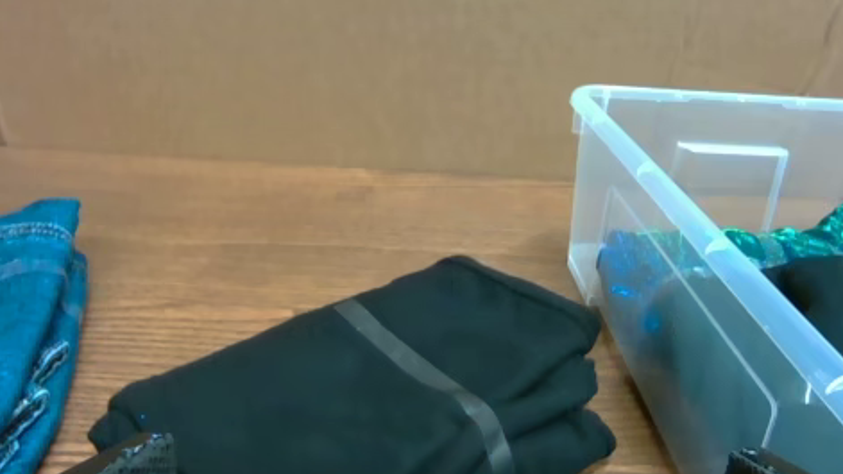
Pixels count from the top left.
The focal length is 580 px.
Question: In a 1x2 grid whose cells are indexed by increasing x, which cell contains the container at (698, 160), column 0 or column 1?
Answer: Column 1.

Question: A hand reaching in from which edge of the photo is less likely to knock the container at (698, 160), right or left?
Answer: Left.

